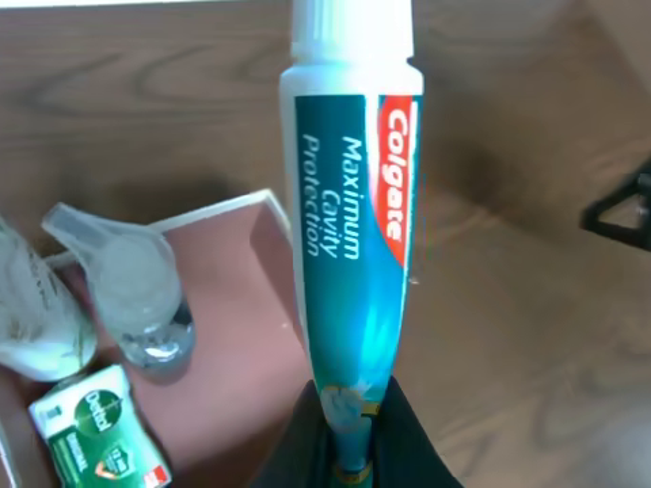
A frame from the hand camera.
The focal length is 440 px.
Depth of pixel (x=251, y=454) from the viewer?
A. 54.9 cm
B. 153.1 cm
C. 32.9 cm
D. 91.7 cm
C. 32.9 cm
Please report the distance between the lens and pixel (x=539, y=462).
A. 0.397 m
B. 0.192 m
A. 0.397 m
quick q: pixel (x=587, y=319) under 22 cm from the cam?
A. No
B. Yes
A. No
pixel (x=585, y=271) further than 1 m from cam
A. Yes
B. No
B. No
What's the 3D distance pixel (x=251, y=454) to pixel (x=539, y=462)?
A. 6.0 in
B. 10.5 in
B. 10.5 in
